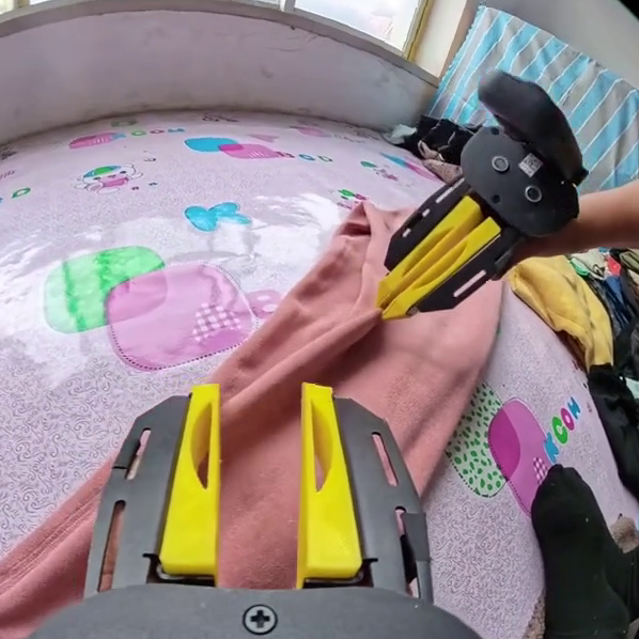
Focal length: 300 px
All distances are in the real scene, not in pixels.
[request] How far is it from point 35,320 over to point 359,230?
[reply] Roughly 409 millimeters.
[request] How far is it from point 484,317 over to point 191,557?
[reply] Roughly 429 millimeters.
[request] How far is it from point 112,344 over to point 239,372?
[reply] Roughly 111 millimeters.
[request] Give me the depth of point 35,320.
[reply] I'd estimate 196 millimeters.
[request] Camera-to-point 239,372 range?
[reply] It's roughly 217 millimeters from the lens.
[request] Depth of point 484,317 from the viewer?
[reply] It's 390 millimeters away.
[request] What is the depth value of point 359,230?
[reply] Close to 433 millimeters.
